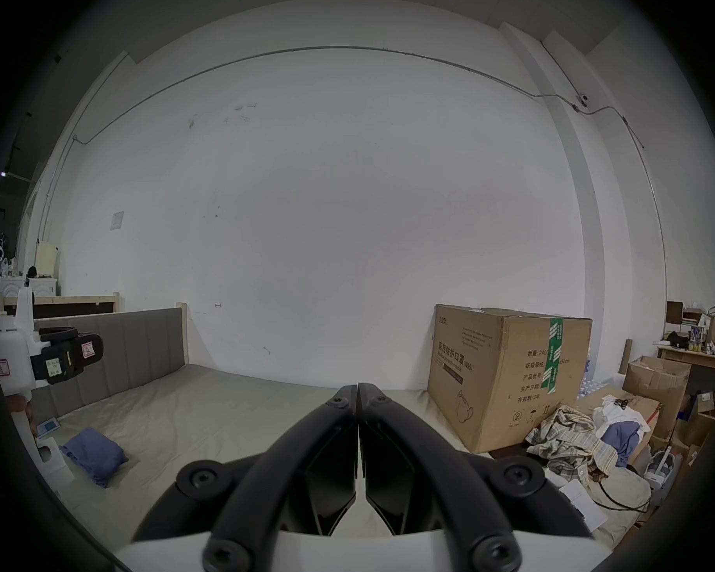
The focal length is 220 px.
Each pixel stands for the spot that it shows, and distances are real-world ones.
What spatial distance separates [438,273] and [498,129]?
1.32 meters

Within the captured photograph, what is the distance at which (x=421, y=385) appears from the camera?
116.8cm

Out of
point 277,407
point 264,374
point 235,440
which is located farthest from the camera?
point 264,374

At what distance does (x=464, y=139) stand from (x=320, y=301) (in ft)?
4.75

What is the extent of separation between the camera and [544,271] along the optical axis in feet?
3.92

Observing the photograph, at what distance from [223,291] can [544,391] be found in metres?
1.62

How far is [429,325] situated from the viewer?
3.866 ft

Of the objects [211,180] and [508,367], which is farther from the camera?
[211,180]

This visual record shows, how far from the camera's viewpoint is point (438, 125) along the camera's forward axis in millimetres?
1208

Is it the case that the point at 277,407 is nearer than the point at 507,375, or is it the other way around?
the point at 507,375

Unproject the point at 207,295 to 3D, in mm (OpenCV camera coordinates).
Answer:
(-912, 53, 1154)

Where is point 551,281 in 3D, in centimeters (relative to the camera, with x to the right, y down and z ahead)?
(139.7, -3.9, 119.4)

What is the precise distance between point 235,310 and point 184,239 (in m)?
0.62

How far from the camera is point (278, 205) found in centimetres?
117.6

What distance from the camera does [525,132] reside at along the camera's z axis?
1221 millimetres

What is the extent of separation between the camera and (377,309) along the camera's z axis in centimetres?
117.4

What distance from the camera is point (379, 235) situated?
1.18m

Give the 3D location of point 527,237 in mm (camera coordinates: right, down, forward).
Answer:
(1152, -338, 1195)

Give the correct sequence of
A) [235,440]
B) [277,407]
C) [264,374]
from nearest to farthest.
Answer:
[235,440]
[277,407]
[264,374]

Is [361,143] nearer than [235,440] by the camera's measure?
No

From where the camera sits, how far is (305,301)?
1168 millimetres

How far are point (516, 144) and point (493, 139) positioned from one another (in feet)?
0.78

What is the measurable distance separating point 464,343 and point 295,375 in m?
0.90
